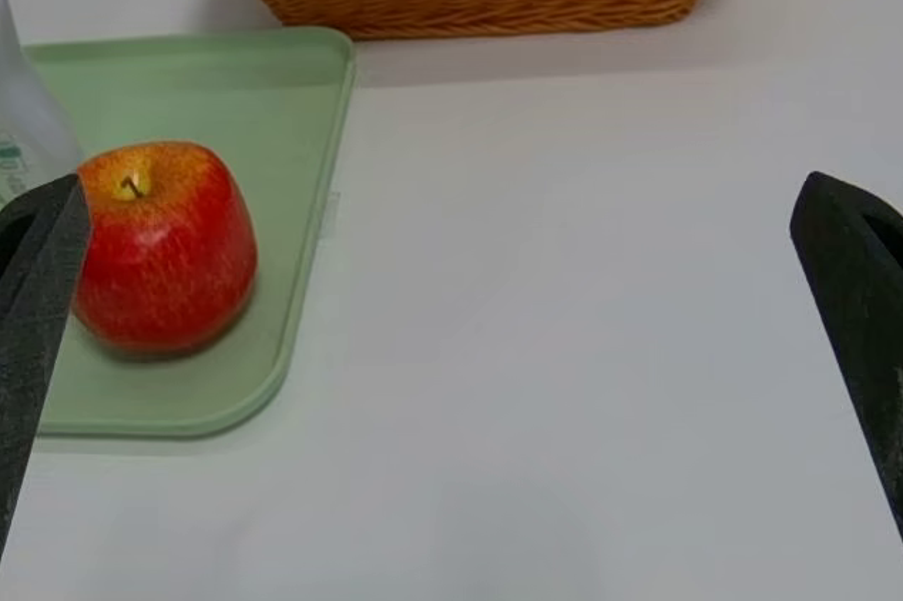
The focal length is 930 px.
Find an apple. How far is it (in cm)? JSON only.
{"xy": [164, 245], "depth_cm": 31.6}
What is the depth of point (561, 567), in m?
0.28
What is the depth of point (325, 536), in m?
0.30
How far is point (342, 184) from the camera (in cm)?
42.9
